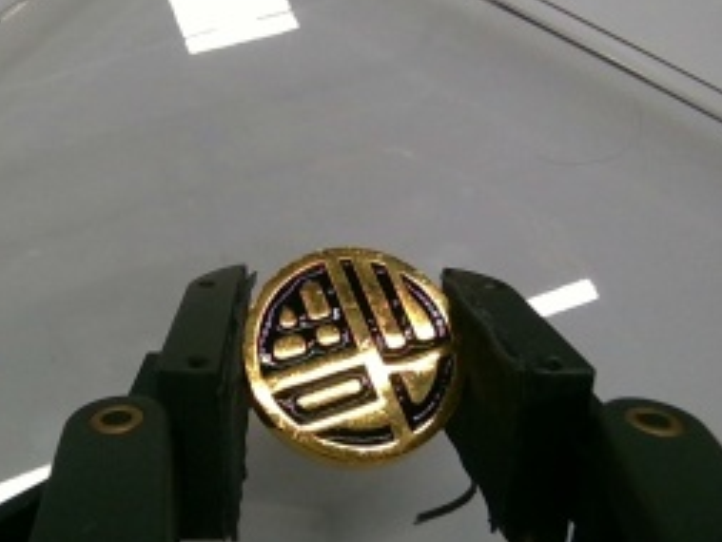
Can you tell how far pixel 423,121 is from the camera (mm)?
Close to 174 mm.
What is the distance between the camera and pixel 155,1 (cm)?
Roughly 18.0 cm.
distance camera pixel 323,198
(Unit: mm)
About 158 mm from the camera.
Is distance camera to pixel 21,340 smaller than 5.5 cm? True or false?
false
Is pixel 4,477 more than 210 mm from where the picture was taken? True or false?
false
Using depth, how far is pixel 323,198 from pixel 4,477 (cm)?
It's about 9.6 cm.
